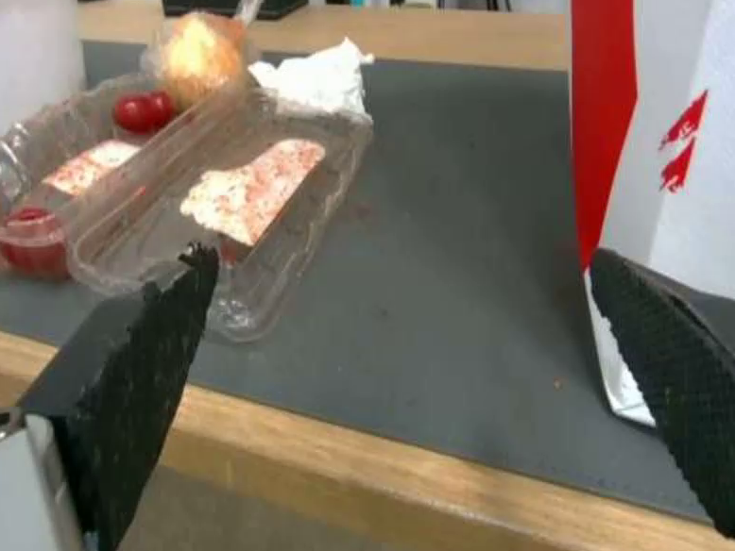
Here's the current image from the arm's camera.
range delta the point at column 451, row 465 minus the point at column 163, row 407 - 63 mm
the point at column 313, row 436 camera distance - 173 mm
the point at column 174, row 47 rearward offset from the point at column 344, row 198 - 89 mm
